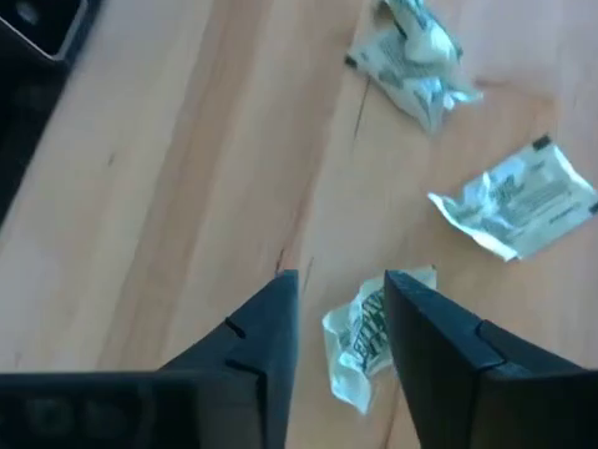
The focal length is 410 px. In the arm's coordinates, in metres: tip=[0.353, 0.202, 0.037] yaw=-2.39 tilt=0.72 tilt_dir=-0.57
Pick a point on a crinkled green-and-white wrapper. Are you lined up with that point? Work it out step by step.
Crinkled green-and-white wrapper: pixel (354, 323)
Where the gripper would land, going straight down: (362, 307)
Error right in the image ≈ -0.003 m
Error up in the image ≈ -0.005 m
Image right, in the arm's axes = (cos(yaw), sin(yaw)) = (cos(-2.39), sin(-2.39)) = (-0.731, -0.683)
Image up, in the arm's axes = (-sin(yaw), cos(yaw)) = (0.683, -0.731)
Move = error right × image right + error up × image up = -0.003 × (-0.731, -0.683) + (-0.005) × (0.683, -0.731) = (-0.001, 0.006) m
New position = tip + move = (0.353, 0.202) + (-0.001, 0.006) = (0.352, 0.208) m
Distance to move = √((-0.001)² + 0.006²) = 0.006 m
Lined up (within 0.02 m)? 0.006 < 0.02, so yes
